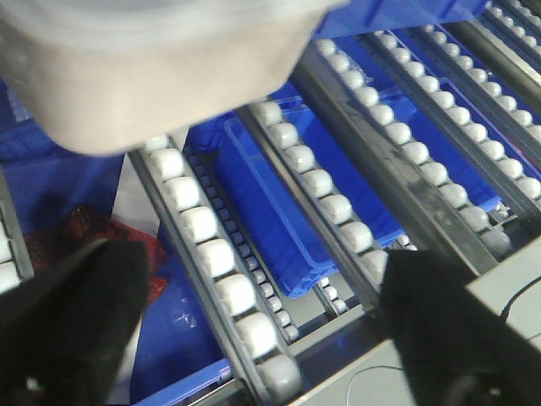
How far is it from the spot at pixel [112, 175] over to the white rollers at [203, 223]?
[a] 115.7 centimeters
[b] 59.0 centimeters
[b]
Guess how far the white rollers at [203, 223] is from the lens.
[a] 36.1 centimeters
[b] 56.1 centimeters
[a]
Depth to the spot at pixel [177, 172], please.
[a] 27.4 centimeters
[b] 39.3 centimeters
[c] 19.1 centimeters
[b]
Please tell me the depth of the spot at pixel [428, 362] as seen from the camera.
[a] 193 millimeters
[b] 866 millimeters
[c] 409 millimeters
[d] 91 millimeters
[d]
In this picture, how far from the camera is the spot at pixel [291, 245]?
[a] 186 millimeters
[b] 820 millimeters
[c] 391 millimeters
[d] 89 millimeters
[b]
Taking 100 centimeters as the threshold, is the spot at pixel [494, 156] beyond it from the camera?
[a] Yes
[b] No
[b]
